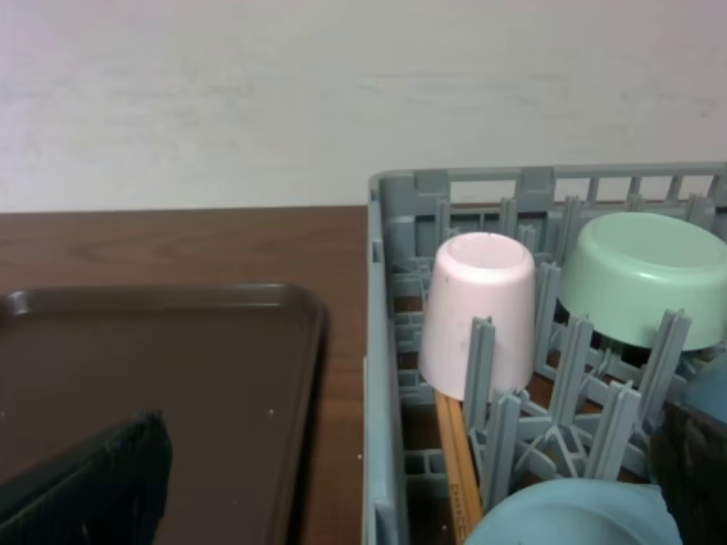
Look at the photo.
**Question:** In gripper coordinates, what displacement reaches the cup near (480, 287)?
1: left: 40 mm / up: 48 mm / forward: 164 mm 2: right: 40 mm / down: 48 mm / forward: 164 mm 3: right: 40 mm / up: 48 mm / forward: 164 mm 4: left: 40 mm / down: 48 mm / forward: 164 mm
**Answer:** 2

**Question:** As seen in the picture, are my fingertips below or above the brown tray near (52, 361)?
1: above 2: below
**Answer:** 2

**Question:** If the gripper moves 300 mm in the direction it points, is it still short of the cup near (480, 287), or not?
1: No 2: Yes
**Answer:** 1

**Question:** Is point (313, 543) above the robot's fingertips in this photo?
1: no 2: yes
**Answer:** 1

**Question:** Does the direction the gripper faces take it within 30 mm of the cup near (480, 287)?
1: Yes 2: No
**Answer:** 2

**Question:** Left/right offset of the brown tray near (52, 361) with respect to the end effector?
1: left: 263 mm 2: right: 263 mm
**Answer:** 1

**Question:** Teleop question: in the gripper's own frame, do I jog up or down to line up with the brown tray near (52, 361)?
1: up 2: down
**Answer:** 2

